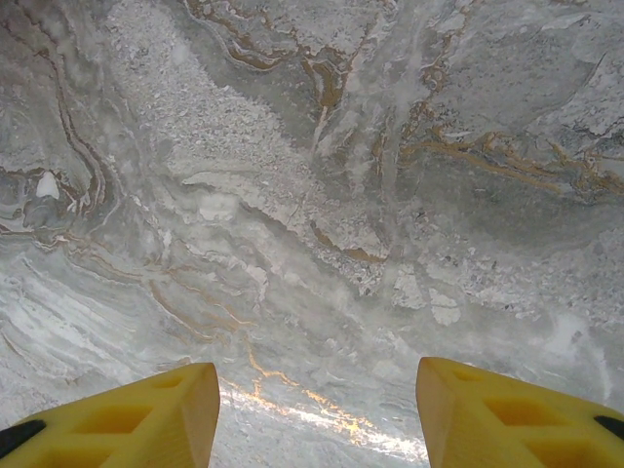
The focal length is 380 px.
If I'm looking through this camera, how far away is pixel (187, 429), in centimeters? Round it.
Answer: Roughly 7 cm
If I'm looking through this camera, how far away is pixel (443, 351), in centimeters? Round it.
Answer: Roughly 16 cm
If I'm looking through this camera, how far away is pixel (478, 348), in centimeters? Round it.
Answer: Roughly 16 cm
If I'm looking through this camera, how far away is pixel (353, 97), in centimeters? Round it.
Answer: Roughly 18 cm
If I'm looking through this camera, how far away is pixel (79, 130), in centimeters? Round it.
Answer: Roughly 24 cm
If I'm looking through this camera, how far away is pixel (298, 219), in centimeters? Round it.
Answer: Roughly 19 cm
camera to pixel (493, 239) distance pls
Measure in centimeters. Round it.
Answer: Roughly 16 cm
